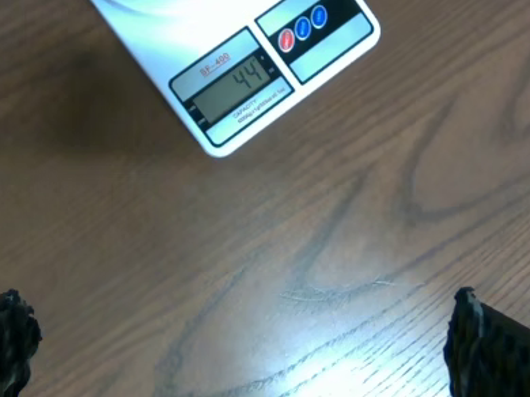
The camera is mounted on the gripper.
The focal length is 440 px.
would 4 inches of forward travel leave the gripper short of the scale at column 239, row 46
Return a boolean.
True
